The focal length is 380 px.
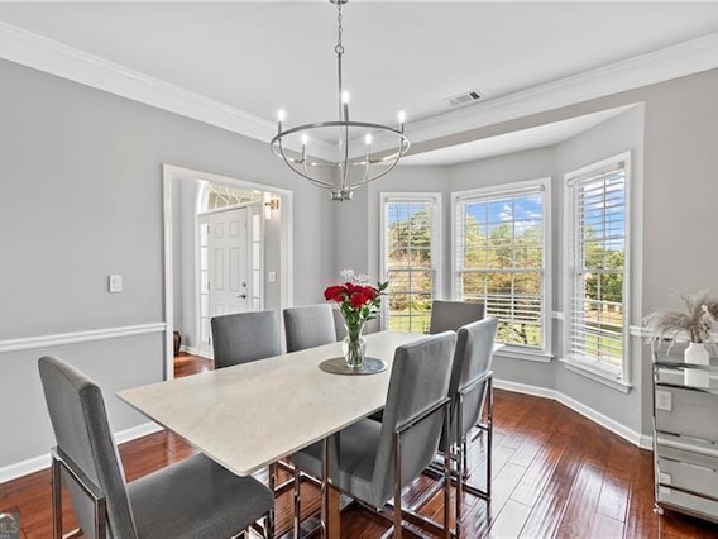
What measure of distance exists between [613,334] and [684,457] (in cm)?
99

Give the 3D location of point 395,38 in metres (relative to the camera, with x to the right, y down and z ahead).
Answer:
(0.22, -1.43, 2.38)

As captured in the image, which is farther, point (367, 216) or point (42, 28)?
point (367, 216)

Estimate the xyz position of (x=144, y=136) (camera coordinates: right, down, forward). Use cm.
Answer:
(-165, -102, 289)

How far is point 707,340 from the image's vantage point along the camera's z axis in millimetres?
2260

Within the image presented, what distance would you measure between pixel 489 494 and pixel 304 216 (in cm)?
309

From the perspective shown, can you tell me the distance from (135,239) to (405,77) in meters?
2.37

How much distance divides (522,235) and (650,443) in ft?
6.57

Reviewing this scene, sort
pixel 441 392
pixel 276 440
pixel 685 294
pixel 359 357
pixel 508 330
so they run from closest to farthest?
pixel 276 440
pixel 441 392
pixel 359 357
pixel 685 294
pixel 508 330

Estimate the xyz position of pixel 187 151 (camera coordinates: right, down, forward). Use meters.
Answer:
(-1.44, -0.99, 3.16)

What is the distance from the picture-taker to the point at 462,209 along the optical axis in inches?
170

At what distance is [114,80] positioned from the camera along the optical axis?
267 centimetres

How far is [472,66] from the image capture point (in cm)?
275

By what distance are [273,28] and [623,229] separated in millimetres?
2904

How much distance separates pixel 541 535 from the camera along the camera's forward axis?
1.90 meters

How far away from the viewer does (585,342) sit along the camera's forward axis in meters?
3.49

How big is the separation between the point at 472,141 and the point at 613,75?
111 centimetres

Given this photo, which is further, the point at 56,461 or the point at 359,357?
the point at 359,357

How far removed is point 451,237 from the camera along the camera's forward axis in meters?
4.35

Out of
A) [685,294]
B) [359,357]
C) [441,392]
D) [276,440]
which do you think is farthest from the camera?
[685,294]

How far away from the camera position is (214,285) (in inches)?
214

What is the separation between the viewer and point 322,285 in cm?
449

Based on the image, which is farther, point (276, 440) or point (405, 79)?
point (405, 79)
